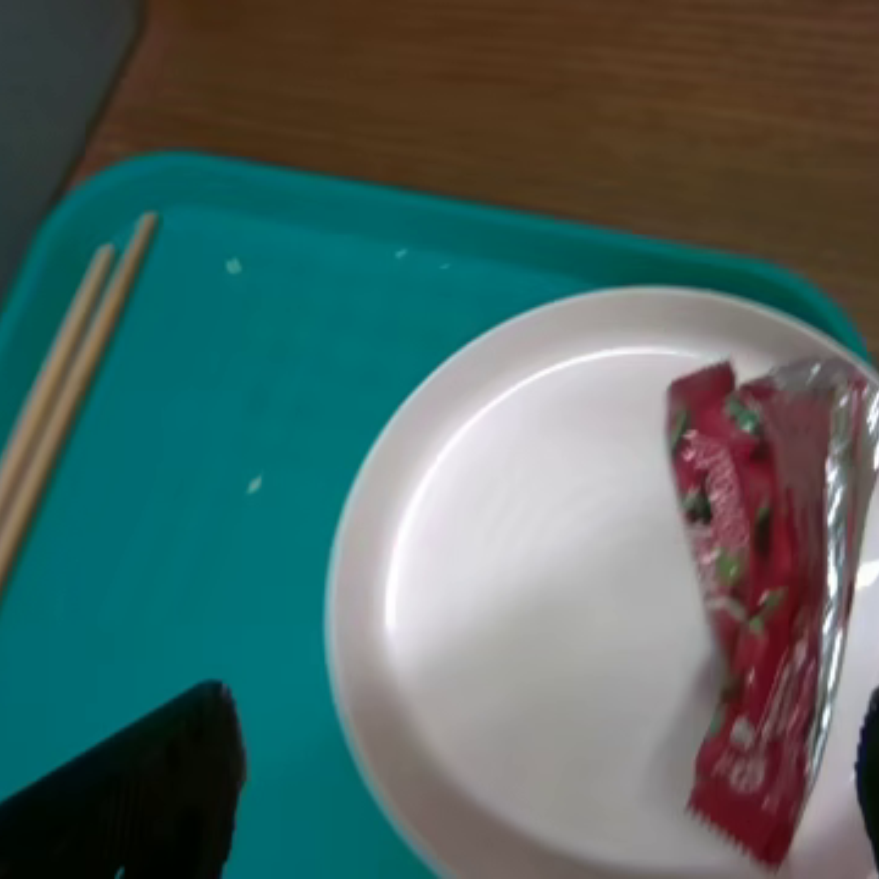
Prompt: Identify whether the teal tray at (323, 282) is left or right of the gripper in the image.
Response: left

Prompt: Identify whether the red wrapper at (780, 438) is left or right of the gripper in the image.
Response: right

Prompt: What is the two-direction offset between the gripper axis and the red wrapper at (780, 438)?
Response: 6.8 centimetres right and 2.7 centimetres down

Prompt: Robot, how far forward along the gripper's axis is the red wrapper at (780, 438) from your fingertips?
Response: 14.2 centimetres

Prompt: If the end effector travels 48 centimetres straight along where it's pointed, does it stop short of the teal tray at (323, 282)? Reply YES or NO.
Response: NO

